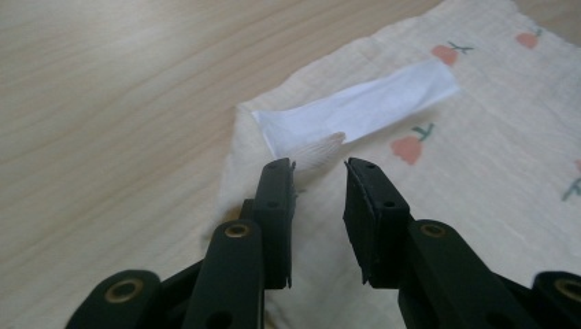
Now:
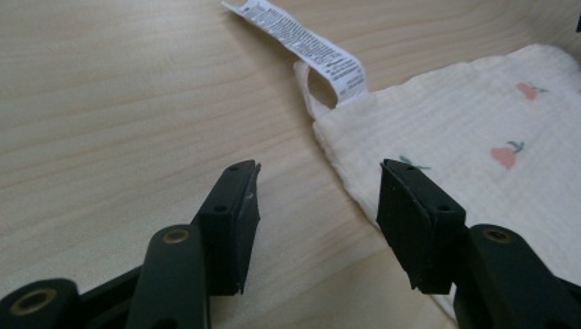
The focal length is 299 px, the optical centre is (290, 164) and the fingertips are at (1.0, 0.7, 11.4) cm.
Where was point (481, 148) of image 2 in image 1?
[379, 144]
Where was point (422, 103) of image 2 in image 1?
[303, 106]
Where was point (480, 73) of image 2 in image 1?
[383, 46]
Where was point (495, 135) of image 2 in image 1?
[397, 123]
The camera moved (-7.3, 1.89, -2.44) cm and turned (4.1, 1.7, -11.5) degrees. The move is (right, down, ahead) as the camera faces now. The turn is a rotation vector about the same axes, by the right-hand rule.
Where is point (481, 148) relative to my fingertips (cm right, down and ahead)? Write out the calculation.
Match in image 1: (379, 144)
Lens distortion: small
Without the rotation = (379, 144) rotated by (-4.1, -1.7, 11.5) degrees = (370, 182)
Parallax in x = 370 − 481 = -111 px
Pixels from centre = 370 − 290 = 80 px
Depth = (focal length × move right − pixels from centre × move ahead) / parallax = (299 × (-7.3) − 80 × (-2.44)) / (-111) = (-2182.7 − (-195.2)) / (-111) = -1987.5 / (-111) = 17.9 cm
Right of the camera = (x − centre x) × depth / focal length = (481 − 290) × 17.9 / 299 = 11.4 cm
Down from the camera = (y − centre y) × depth / focal length = (148 − 164) × 17.9 / 299 = -1.0 cm
Offset = (right, down, depth) − fingertips = (11.4, -1.0, 17.9) − (1.0, 0.7, 11.4) = (10.4, -1.7, 6.5) cm
If I closed now, would that point be between the fingertips? no
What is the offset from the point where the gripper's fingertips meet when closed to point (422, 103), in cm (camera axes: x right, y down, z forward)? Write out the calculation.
Match in image 1: (303, 106)
Lens distortion: small
Without the rotation = (303, 106) rotated by (-4.1, -1.7, 11.5) degrees = (303, 131)
Parallax in x = 303 − 422 = -119 px
Pixels from centre = 303 − 290 = 13 px
Depth = (focal length × move right − pixels from centre × move ahead) / parallax = (299 × (-7.3) − 13 × (-2.44)) / (-119) = (-2182.7 − (-31.72)) / (-119) = -2150.98 / (-119) = 18.1 cm
Right of the camera = (x − centre x) × depth / focal length = (422 − 290) × 18.1 / 299 = 8.0 cm
Down from the camera = (y − centre y) × depth / focal length = (103 − 164) × 18.1 / 299 = -3.7 cm
Offset = (right, down, depth) − fingertips = (8.0, -3.7, 18.1) − (1.0, 0.7, 11.4) = (7.0, -4.4, 6.7) cm
If I closed now, would that point be between the fingertips? no
